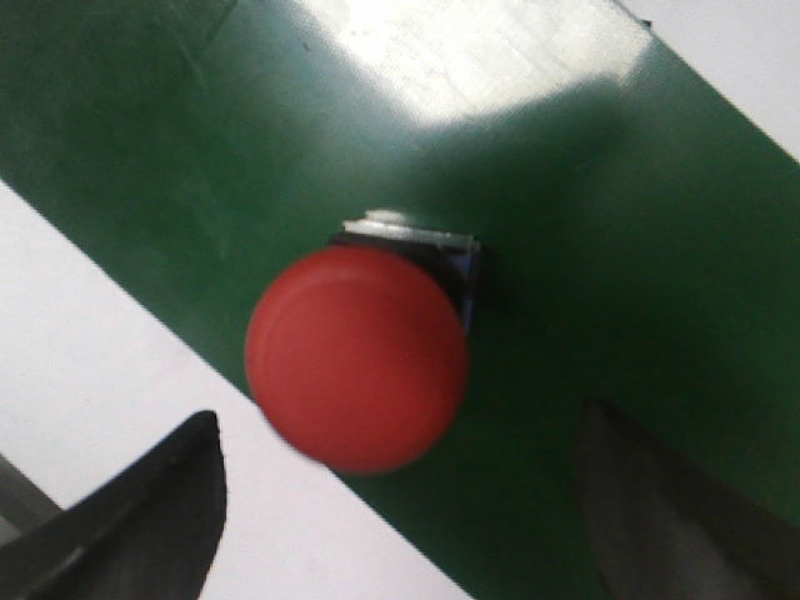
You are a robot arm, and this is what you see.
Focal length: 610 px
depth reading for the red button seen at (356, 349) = 101 mm
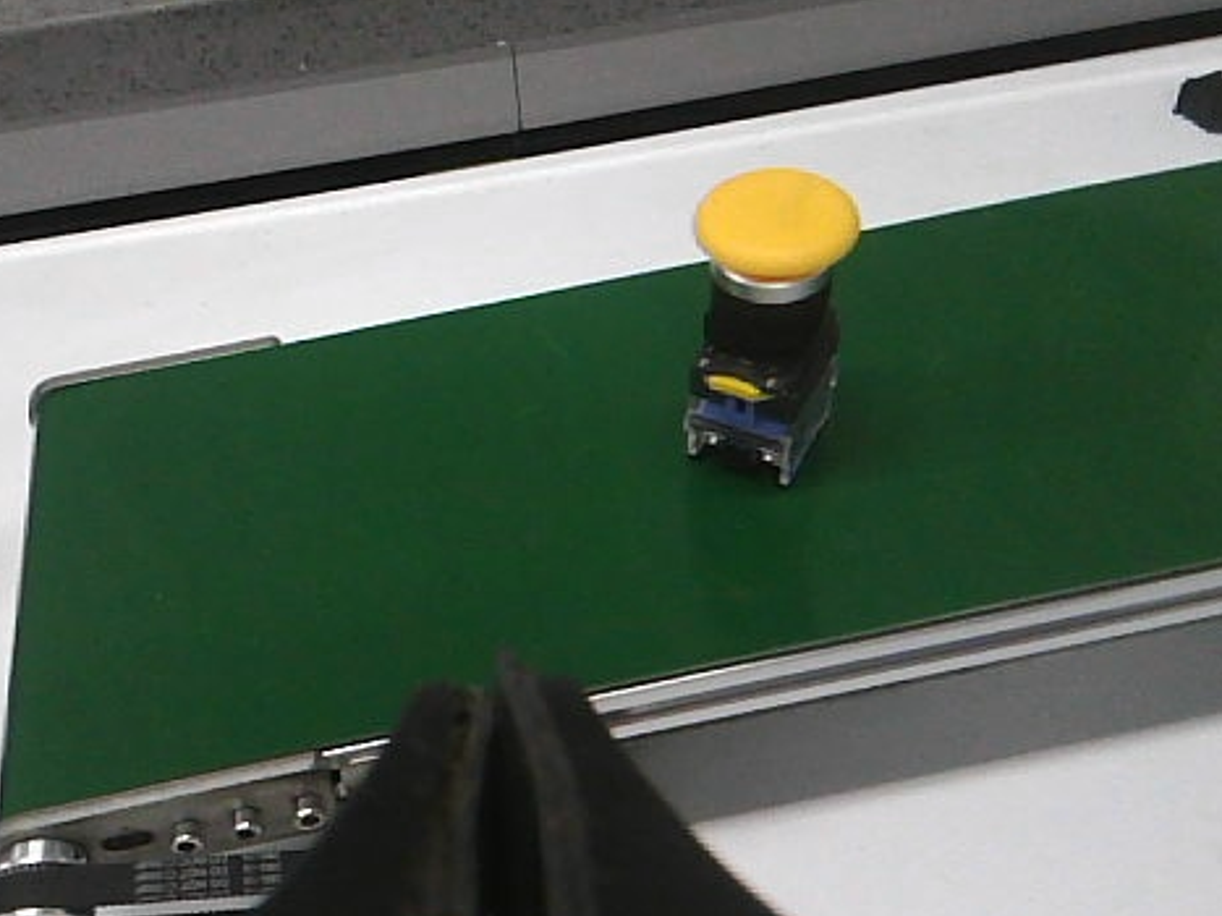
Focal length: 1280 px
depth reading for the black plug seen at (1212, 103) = 540 mm
